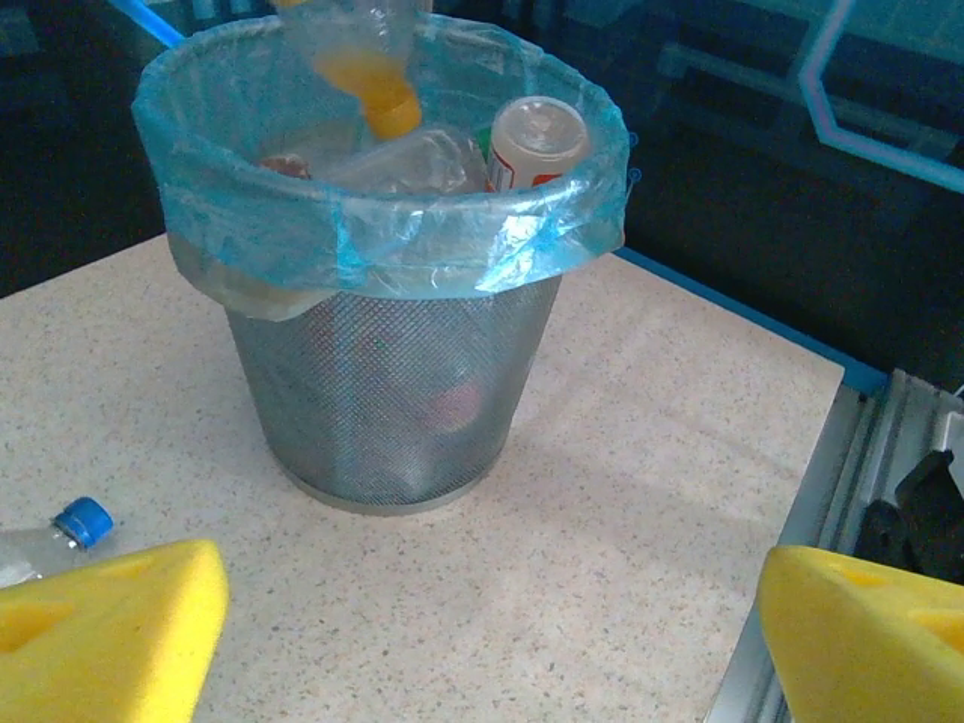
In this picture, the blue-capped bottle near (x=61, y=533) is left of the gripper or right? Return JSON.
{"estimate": "left"}

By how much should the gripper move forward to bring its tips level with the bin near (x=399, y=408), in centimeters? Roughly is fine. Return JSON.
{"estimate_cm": 23}

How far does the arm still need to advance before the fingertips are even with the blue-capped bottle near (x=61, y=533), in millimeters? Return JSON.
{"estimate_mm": 211}

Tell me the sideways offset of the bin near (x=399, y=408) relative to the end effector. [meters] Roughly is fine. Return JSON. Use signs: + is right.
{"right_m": -0.05}

